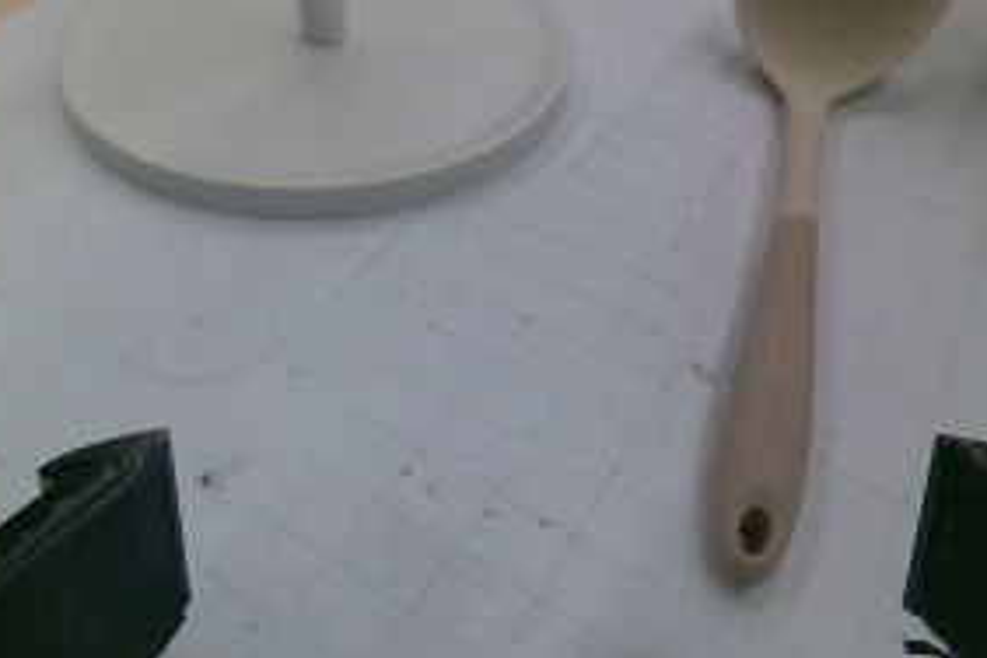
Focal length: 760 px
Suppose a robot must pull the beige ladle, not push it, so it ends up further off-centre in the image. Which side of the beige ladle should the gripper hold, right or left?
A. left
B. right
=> B
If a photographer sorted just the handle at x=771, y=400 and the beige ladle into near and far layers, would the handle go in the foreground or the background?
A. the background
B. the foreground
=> B
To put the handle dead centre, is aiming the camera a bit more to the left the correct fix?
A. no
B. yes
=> A
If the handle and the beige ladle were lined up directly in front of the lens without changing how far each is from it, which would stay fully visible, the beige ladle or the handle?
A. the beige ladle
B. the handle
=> B
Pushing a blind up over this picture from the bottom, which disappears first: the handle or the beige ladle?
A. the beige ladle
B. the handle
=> B
